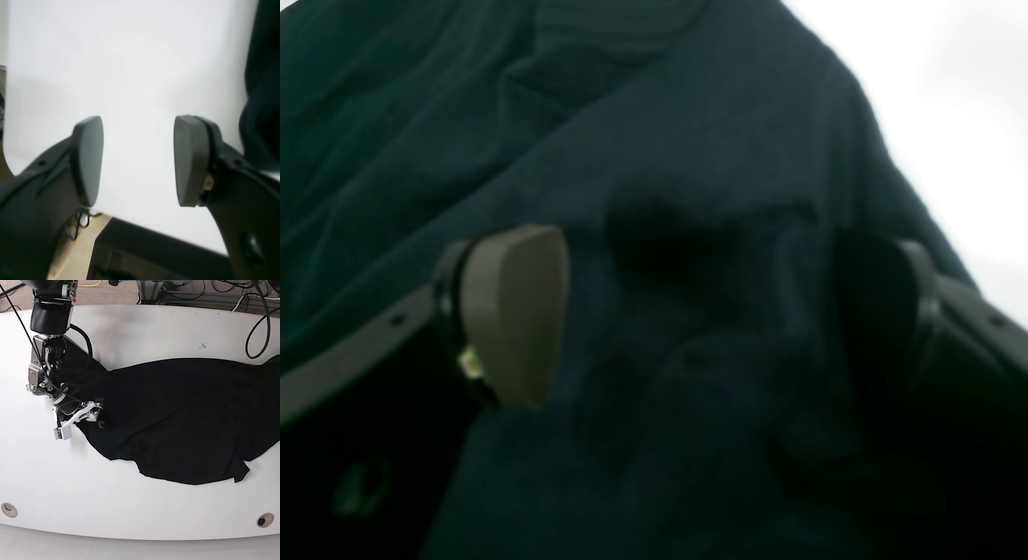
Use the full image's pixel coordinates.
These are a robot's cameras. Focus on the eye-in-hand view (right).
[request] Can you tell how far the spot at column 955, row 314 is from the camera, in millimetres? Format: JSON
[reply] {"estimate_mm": 62}
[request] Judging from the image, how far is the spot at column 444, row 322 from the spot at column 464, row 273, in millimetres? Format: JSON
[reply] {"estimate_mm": 9}
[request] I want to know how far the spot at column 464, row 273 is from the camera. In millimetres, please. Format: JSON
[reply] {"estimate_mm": 74}
